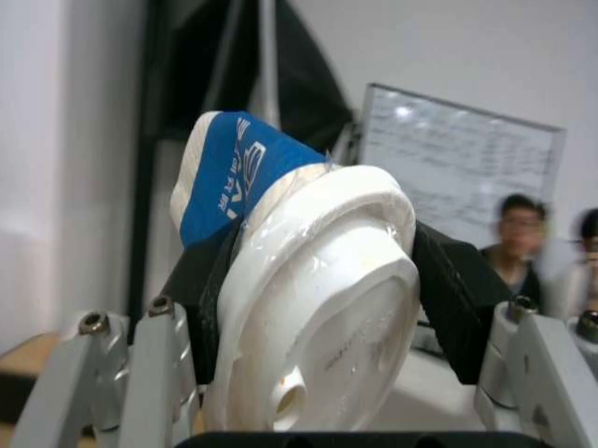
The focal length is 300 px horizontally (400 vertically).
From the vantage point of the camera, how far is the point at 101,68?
2.071 ft

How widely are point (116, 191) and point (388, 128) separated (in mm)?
1947

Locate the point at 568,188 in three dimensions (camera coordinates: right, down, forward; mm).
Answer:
(2055, -221, 2303)

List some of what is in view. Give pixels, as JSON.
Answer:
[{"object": "white lid", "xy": [324, 299]}]

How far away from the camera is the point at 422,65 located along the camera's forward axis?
2.322 m

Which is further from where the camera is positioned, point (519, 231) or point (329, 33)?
point (329, 33)

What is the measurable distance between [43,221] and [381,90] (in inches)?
84.20

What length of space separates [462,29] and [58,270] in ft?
8.764

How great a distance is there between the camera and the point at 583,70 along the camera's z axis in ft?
7.311

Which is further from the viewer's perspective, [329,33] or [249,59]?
[329,33]

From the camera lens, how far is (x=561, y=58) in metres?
2.233

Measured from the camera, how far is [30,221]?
0.576 m

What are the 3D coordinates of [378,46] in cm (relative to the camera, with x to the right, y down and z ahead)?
(61.2, -104.5, 234.5)

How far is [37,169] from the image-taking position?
0.566 metres

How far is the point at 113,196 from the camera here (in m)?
0.722

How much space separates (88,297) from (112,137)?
279 millimetres

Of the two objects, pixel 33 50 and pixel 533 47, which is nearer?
pixel 33 50

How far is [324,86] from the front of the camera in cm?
114.9
